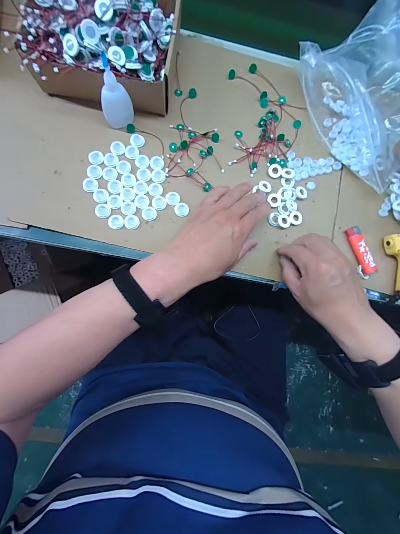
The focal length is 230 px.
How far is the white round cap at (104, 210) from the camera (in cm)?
35.1
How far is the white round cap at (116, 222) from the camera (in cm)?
35.0
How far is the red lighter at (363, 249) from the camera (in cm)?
38.2
